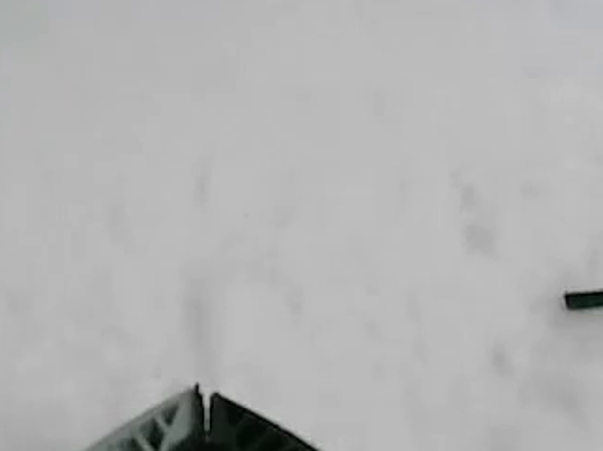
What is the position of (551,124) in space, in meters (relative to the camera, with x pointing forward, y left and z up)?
(0.200, -0.056, 0.023)

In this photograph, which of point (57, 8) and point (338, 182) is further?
point (57, 8)

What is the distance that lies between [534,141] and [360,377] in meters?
0.07

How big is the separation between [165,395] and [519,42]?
0.391ft

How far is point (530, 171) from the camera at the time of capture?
19.4 cm

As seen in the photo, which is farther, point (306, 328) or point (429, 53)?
point (429, 53)

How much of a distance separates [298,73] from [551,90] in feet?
0.19

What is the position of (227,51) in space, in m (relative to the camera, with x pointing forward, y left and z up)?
(0.217, 0.019, 0.044)

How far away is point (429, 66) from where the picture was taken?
0.21m

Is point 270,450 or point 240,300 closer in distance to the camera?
point 270,450

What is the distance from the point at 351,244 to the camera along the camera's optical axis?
0.19 m

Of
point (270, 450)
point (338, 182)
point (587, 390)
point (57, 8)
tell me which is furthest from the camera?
point (57, 8)

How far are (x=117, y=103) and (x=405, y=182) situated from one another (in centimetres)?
7.5

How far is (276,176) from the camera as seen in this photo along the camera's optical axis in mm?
198

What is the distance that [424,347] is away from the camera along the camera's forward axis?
174 mm

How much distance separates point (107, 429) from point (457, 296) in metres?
0.08

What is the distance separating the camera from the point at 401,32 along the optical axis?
8.52 inches

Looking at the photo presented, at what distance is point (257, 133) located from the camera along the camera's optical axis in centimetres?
20.4

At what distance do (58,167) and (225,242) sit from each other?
4.7 centimetres

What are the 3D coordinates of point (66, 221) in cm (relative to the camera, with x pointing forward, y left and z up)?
(19.5, 5.5, 0.1)

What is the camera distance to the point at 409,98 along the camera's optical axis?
0.676 feet

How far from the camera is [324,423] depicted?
167mm

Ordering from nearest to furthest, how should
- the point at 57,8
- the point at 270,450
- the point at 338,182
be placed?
the point at 270,450, the point at 338,182, the point at 57,8
